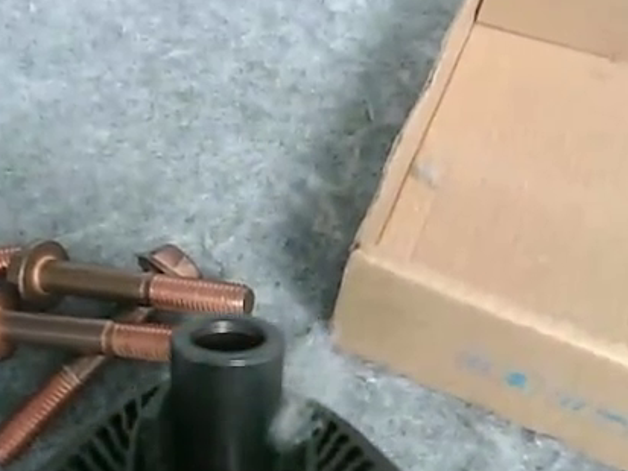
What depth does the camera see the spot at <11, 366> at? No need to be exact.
About 7 inches from the camera.

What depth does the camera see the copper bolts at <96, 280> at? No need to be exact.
About 7 inches from the camera.

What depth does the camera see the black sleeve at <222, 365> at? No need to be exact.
About 4 inches from the camera.

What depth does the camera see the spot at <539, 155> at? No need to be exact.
About 9 inches from the camera.

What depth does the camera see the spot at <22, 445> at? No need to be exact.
About 7 inches from the camera.

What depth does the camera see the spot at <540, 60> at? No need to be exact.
About 10 inches from the camera.

